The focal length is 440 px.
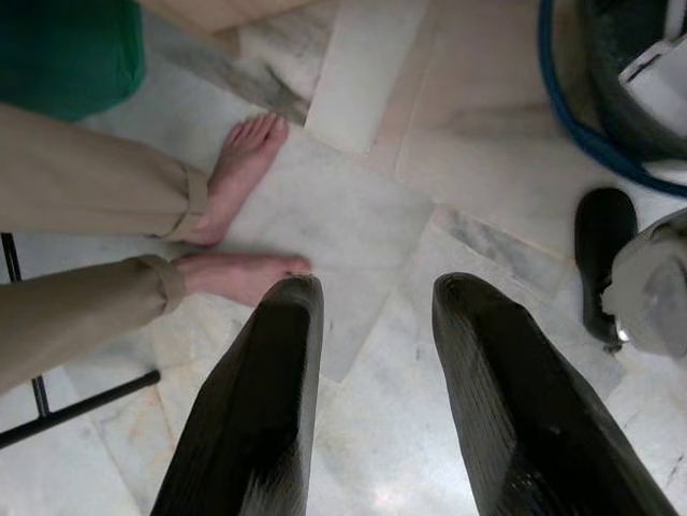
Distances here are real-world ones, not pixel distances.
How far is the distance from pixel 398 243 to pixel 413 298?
0.085m

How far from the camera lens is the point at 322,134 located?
0.658 meters

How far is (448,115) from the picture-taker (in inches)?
23.78

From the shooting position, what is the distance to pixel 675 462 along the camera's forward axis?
1.846 feet

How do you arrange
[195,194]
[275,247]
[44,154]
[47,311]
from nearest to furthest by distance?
[44,154] < [47,311] < [195,194] < [275,247]

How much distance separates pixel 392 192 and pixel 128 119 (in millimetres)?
506

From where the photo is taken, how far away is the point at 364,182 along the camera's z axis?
64.6 centimetres

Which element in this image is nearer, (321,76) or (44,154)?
(44,154)

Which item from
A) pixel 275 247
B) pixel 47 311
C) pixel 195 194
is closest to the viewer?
pixel 47 311

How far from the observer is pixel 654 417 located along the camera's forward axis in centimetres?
56.4

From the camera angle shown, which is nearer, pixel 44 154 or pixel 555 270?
pixel 44 154

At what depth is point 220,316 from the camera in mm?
740

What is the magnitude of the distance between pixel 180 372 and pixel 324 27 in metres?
0.632

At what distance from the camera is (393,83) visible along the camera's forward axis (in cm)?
62.0

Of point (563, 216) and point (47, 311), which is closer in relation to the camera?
point (47, 311)

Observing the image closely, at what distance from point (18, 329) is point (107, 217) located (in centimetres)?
13.8

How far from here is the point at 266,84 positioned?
67.5cm

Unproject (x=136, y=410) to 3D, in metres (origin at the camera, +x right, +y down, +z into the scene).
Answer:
(-0.405, 0.293, 0.820)

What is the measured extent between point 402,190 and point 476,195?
106mm

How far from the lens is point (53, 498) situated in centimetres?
91.3

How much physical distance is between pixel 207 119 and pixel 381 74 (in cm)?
30.0

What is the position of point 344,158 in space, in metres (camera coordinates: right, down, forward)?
(-0.004, -0.150, 0.651)

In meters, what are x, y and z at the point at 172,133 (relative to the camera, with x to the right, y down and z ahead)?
(-0.303, -0.215, 0.739)
